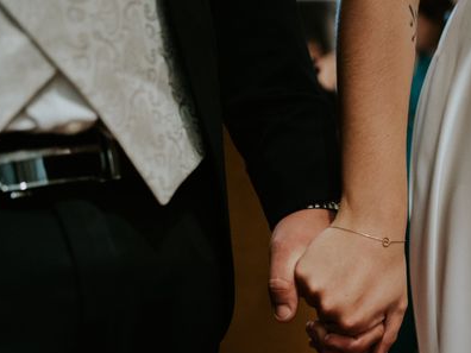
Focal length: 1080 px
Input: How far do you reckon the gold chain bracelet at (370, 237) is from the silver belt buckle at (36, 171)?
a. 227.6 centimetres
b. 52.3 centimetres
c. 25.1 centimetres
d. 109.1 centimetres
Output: c
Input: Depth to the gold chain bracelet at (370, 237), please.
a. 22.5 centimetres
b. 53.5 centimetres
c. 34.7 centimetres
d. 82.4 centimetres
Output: d
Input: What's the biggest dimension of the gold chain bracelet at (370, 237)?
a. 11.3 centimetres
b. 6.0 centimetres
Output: b
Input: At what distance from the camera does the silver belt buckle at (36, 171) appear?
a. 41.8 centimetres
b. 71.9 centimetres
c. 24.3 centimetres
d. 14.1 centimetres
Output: b
